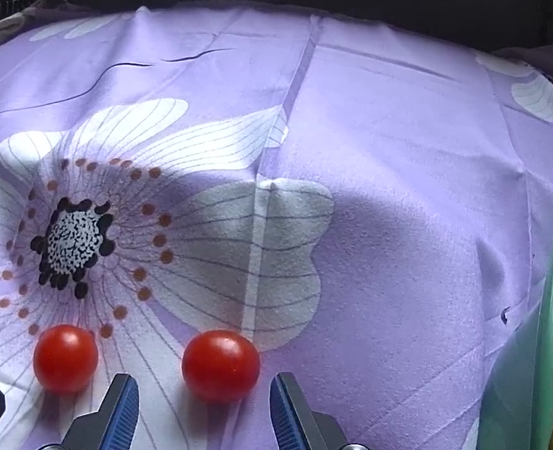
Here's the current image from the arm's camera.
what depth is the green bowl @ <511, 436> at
Approximately 7.8 centimetres.

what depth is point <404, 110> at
Approximately 25.5 centimetres.

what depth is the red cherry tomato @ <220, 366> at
Approximately 12.3 centimetres.

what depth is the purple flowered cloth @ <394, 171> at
Approximately 18.8 centimetres.

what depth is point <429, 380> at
Approximately 11.2 centimetres.

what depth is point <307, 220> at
Approximately 15.7 centimetres.

